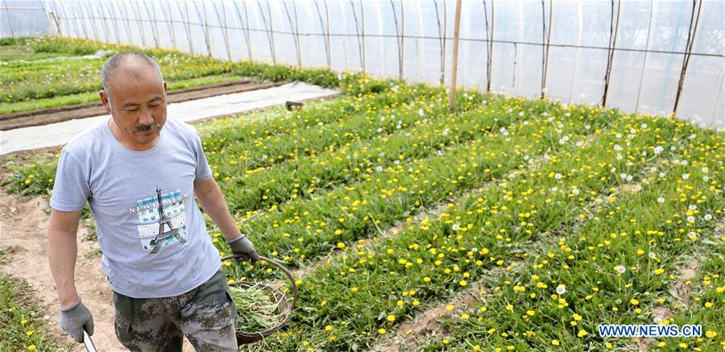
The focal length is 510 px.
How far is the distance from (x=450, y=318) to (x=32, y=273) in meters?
3.34

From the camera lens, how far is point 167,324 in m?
2.13

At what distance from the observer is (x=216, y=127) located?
25.8ft

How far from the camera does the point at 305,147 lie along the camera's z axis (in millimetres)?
6379

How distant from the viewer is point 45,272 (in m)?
4.09

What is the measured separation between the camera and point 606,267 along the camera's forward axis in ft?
11.0

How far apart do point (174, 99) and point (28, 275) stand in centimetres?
686

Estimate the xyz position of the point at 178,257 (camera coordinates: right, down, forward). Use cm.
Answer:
(-73, 32, 200)

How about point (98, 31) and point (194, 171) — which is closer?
point (194, 171)

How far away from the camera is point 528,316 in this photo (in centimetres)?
302

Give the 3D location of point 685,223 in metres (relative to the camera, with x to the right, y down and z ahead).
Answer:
(2.49, 0.37, 3.92)

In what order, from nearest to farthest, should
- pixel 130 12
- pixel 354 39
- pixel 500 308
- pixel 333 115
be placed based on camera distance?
pixel 500 308 → pixel 333 115 → pixel 354 39 → pixel 130 12

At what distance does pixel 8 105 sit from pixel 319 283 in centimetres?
965

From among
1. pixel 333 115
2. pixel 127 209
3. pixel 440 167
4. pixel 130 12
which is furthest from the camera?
pixel 130 12

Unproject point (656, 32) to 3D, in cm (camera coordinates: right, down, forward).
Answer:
(451, -220, 777)

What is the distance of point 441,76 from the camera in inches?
417

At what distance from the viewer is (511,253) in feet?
12.3

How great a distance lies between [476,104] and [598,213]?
4.22m

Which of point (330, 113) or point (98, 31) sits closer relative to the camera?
point (330, 113)

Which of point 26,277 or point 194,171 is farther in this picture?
point 26,277

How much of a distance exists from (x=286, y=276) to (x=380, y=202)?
124 cm

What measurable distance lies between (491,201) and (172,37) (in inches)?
637

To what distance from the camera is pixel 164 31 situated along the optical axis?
18.0 m
